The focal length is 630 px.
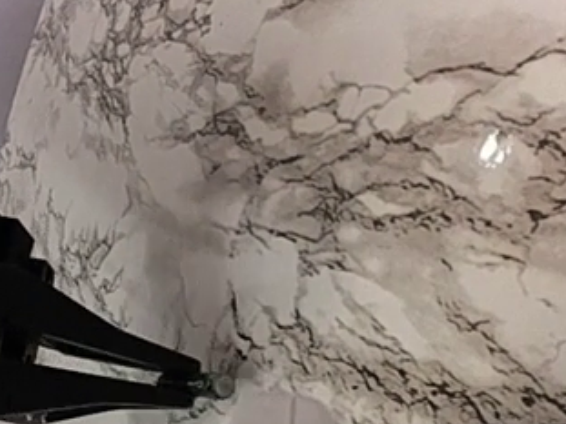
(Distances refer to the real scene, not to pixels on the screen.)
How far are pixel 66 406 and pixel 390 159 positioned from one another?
13.3 cm

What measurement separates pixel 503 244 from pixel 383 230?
0.142ft

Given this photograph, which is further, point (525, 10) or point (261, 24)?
point (261, 24)

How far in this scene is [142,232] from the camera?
31.9cm

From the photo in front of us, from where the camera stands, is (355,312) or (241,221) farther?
(241,221)

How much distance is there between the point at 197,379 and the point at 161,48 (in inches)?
7.94

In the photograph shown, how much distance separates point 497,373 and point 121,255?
235 mm

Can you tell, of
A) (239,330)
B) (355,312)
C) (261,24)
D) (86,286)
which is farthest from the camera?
(86,286)

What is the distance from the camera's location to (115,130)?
37.5 centimetres

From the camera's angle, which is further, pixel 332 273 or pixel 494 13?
pixel 332 273

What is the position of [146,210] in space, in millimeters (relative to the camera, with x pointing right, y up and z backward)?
(-70, 1, -318)

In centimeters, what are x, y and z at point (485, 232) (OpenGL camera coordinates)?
(5.3, -0.5, -16.0)

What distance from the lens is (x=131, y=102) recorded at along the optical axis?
364 mm

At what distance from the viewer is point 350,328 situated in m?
0.191

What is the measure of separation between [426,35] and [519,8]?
0.112ft

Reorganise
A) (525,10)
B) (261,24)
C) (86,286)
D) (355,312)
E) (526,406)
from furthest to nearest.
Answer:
(86,286) → (261,24) → (355,312) → (525,10) → (526,406)

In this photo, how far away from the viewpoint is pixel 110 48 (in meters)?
0.418

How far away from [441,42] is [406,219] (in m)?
0.055

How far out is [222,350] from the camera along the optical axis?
0.787 feet

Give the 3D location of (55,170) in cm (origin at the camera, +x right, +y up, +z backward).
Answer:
(-17.6, 3.4, -46.4)

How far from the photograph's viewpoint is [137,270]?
31.4 centimetres

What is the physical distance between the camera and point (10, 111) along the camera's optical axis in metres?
0.701

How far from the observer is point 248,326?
231 millimetres
